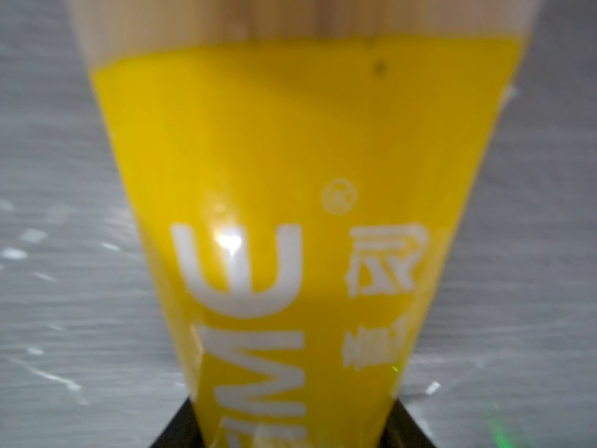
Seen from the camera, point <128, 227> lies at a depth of 64 millimeters.
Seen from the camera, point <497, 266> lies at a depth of 78 millimeters.
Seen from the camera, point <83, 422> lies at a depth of 101 millimeters.
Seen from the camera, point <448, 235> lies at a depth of 72 millimeters.
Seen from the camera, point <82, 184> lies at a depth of 59 millimeters.
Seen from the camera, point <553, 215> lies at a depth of 71 millimeters.
